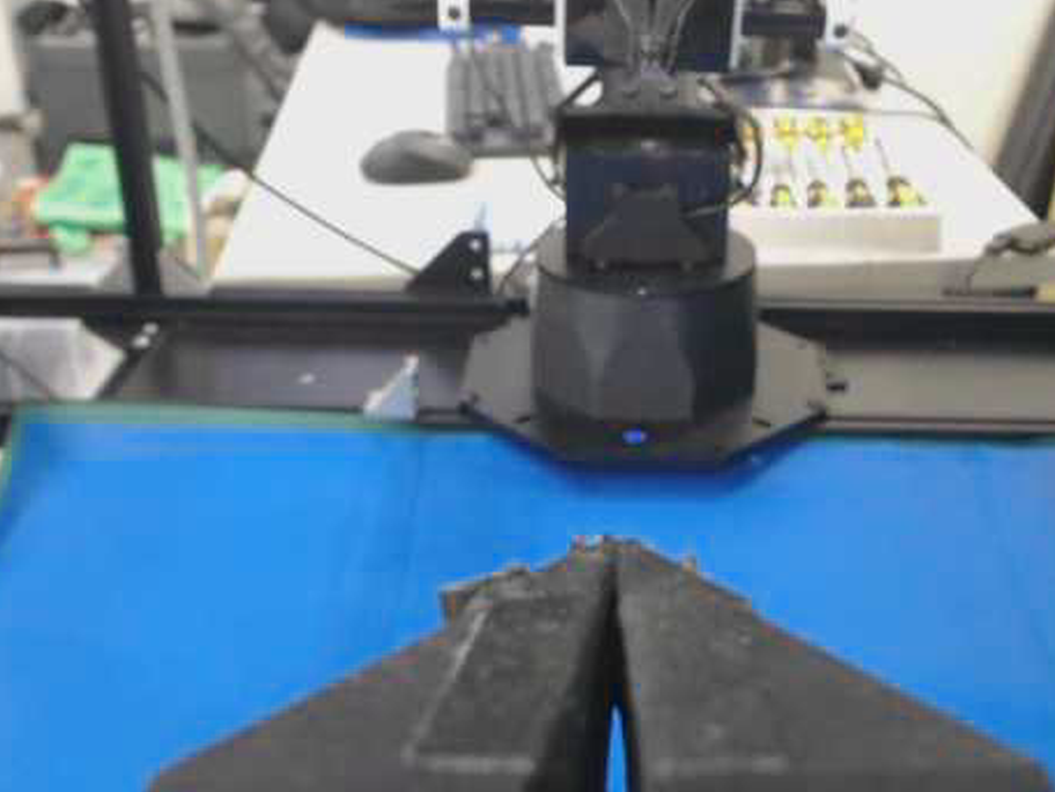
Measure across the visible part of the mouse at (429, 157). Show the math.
Actual size ≈ 9.3 cm
Endpoints: (364, 157), (470, 157)
Apparent size = 470 - 364 = 106 px
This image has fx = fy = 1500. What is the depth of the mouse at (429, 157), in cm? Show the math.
Depth = focal length * actual size / apparent size = 1500 * 9.3 / 106 = 131.6 cm
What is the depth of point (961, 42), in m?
2.609
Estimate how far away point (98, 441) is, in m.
0.801
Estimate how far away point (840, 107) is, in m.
1.560
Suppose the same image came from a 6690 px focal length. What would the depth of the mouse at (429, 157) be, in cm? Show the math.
Depth = focal length * actual size / apparent size = 6690 * 9.3 / 106 = 587.0 cm
